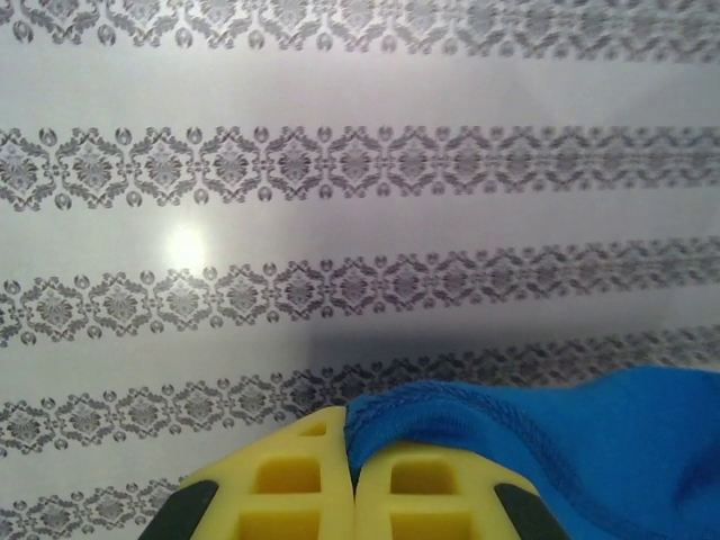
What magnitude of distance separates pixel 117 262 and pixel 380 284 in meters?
0.267

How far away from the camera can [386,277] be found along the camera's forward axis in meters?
0.491

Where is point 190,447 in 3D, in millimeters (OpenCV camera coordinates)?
(-191, 205, 520)

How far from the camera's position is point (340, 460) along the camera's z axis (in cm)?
7.0

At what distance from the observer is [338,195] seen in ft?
1.461

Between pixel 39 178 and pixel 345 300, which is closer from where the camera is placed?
pixel 39 178

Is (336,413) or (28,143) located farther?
(28,143)

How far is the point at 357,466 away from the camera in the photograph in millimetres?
69

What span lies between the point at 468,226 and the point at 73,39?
1.316 feet

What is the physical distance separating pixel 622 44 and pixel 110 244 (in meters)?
0.547

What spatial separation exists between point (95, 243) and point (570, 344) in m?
0.572

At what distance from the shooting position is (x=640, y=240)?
1.785 feet

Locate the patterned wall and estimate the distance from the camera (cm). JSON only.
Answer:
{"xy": [338, 170], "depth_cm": 43.6}

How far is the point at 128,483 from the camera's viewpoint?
520mm

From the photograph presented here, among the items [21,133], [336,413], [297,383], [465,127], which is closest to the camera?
[336,413]

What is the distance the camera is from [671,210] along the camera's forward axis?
53.7cm

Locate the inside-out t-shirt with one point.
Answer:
(596, 451)

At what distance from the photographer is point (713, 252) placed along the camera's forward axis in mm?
575

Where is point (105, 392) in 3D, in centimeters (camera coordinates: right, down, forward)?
(-26.5, 12.7, 47.0)
